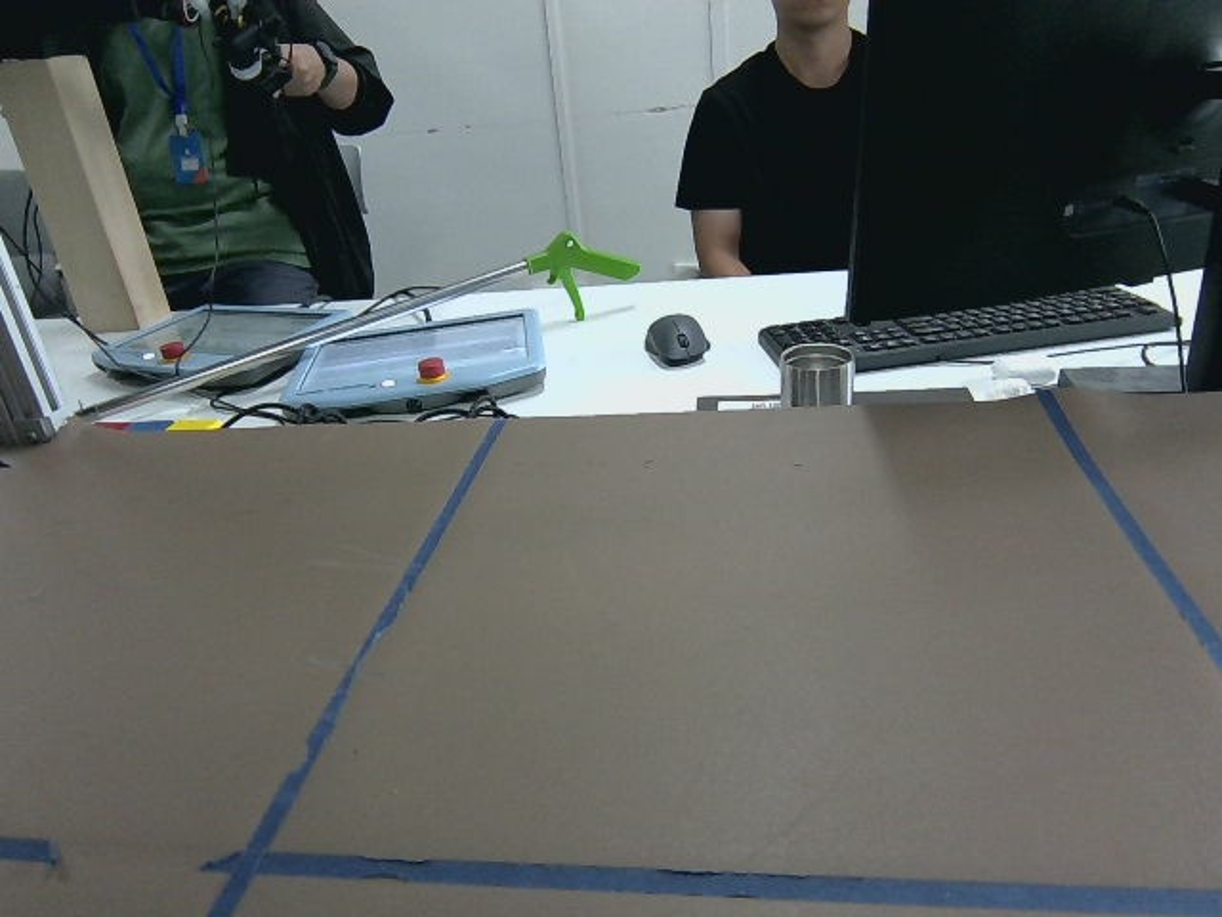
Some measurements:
**Someone facing the camera is told to glance toward the metal cup. With 12 o'clock straight ahead, should they glance nearer 3 o'clock or 9 o'clock?**
9 o'clock

**Suppose someone insists the mouse is not farther from the camera than the metal cup. Are they right or wrong?**
wrong

